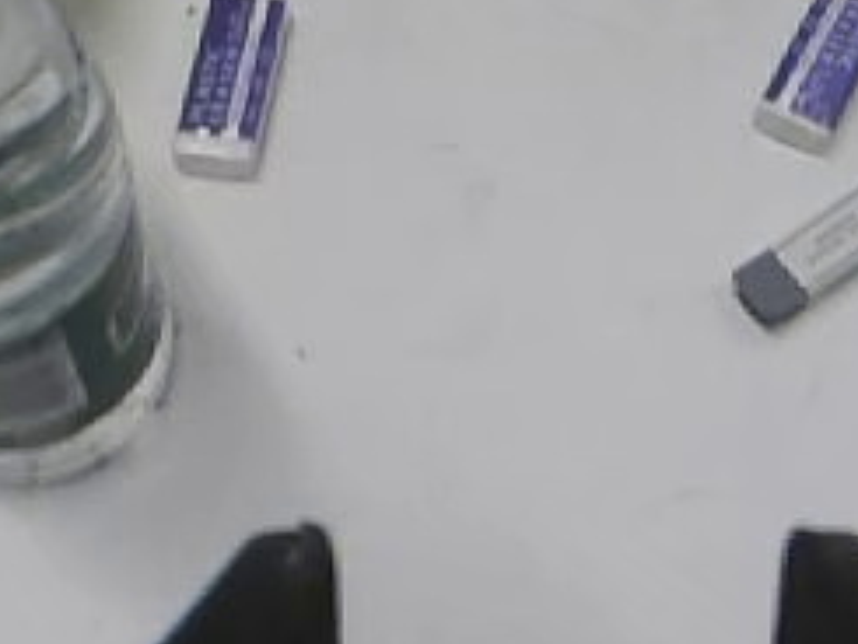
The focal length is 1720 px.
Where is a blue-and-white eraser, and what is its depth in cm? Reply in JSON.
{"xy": [246, 29], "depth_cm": 43.7}
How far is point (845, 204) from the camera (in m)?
0.42
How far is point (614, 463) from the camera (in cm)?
39.2
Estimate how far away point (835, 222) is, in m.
0.42
